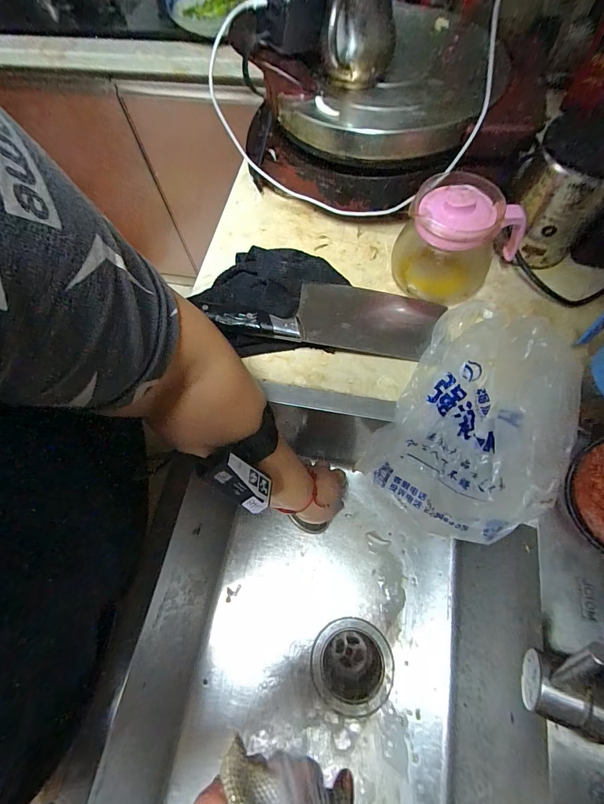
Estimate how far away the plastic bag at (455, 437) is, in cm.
39.3
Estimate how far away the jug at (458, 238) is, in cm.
42.9
